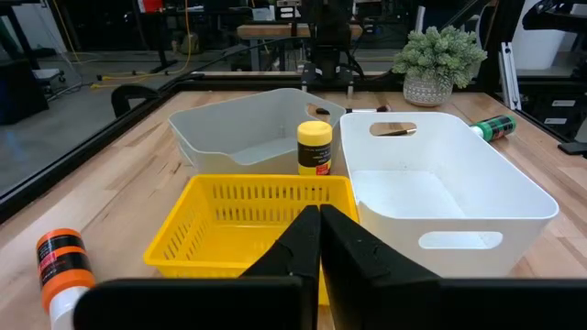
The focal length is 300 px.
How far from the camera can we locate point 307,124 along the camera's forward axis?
0.293 metres

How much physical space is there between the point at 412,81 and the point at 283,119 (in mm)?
287

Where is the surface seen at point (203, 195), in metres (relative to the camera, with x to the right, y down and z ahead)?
(-0.092, 0.027, 0.295)

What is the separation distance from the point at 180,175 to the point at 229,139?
3.38 inches

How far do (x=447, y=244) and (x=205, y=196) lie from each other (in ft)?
0.788

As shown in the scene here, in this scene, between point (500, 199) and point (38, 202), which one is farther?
point (38, 202)

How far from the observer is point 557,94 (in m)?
0.657

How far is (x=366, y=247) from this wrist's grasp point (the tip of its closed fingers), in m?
0.039

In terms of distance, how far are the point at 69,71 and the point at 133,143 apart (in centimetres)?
494.9

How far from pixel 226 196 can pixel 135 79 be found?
4.342 m

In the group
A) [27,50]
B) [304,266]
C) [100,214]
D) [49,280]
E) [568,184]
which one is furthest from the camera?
[27,50]

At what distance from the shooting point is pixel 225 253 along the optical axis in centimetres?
27.8

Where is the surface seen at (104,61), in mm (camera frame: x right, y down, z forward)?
(-2967, -1649, 4559)

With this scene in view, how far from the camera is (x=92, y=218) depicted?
33.0 cm

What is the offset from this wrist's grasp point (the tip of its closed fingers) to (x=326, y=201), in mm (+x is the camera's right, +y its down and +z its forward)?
(21, 13, 182)

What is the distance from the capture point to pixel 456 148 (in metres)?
0.341

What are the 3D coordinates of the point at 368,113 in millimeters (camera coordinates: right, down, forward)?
(88, -67, 360)

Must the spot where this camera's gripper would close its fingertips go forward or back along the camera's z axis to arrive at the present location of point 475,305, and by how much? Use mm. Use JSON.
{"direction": "back", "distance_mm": 74}

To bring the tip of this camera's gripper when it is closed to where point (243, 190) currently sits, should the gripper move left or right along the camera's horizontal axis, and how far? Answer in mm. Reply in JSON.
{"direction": "left", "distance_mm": 62}

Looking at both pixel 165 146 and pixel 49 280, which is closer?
pixel 49 280

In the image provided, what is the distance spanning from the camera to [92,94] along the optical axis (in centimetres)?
368.8

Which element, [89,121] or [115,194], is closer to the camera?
[115,194]

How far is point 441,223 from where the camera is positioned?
19.8 centimetres

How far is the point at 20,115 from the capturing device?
3.003m

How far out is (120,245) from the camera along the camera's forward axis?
11.62 inches

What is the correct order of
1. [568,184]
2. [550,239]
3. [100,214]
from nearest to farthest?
[550,239]
[100,214]
[568,184]

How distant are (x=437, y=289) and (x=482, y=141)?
0.309 meters
